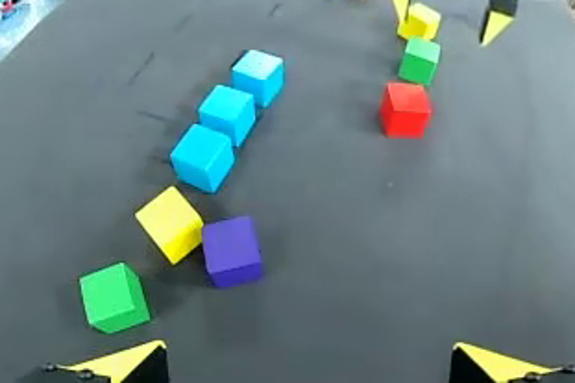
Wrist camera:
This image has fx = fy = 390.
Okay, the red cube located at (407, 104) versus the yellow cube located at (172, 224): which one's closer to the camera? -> the yellow cube
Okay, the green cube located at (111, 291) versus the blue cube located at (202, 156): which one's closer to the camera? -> the green cube
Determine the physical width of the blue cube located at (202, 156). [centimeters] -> approx. 3.9 centimeters
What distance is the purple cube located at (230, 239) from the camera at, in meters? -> approx. 0.217 meters
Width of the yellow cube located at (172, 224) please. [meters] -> approx. 0.039 meters
